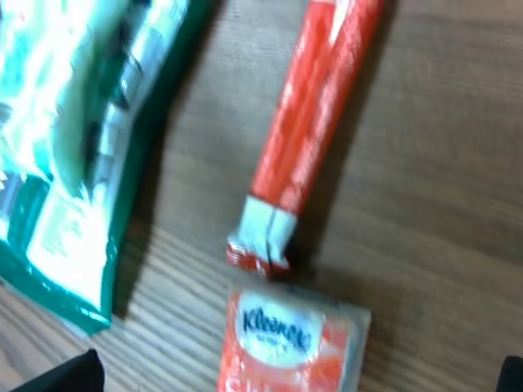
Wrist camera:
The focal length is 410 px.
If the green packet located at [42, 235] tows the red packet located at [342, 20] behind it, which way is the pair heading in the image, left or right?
left
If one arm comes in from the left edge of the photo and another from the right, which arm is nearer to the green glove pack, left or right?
left
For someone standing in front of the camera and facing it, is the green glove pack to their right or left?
right
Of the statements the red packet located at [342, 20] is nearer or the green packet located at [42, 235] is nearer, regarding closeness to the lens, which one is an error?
the green packet is nearer
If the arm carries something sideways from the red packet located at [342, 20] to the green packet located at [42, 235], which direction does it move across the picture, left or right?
left
